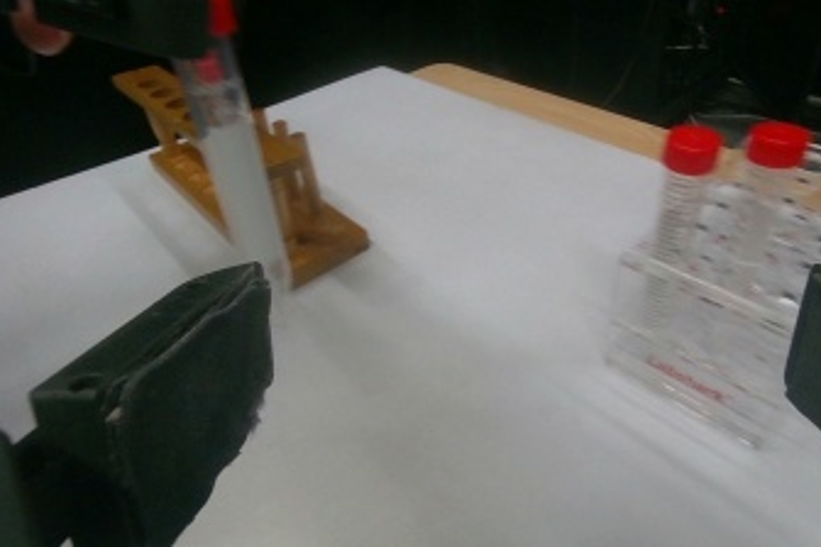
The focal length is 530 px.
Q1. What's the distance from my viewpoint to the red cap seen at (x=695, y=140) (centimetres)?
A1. 19.7 centimetres from the camera.

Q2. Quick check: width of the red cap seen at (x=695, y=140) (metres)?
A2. Around 0.018 metres, I'd say.

